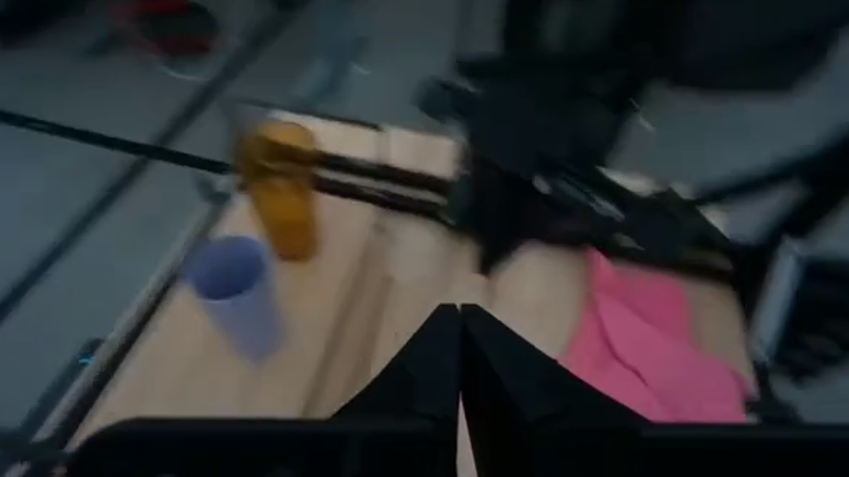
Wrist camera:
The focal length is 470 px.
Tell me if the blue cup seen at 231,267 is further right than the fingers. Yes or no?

no

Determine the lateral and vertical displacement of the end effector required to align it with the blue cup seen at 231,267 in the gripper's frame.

left: 198mm; down: 121mm

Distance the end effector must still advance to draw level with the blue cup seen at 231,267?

approximately 334mm

